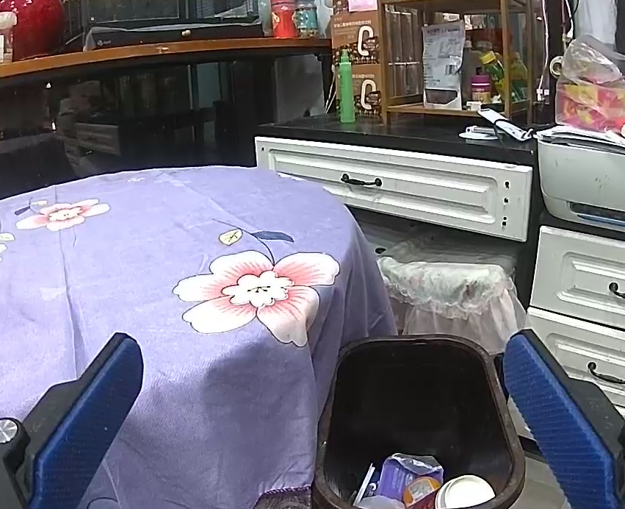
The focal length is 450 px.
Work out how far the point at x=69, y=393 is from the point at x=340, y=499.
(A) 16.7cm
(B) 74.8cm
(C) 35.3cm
C
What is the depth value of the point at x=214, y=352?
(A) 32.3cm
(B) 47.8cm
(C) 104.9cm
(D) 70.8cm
A
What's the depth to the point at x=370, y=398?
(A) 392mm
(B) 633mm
B
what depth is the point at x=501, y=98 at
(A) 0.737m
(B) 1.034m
B
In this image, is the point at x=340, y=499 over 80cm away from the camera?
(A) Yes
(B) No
B
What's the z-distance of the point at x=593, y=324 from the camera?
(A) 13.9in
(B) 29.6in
B
